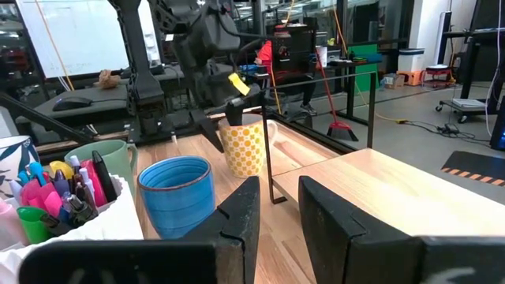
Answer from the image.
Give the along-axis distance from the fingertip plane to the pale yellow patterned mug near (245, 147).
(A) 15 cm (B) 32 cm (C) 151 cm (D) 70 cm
(B) 32 cm
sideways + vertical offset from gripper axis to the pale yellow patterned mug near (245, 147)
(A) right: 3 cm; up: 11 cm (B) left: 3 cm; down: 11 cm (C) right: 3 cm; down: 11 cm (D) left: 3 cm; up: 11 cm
(B) left: 3 cm; down: 11 cm
